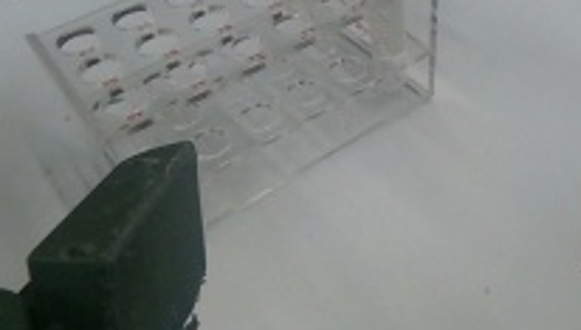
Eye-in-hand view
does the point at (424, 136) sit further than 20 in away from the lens no
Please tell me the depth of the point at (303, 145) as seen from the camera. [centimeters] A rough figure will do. I'd estimate 28 cm.
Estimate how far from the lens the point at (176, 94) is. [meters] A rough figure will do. Close to 0.23 m.
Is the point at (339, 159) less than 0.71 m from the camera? yes
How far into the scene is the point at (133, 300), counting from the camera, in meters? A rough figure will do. It's roughly 0.07 m from the lens.
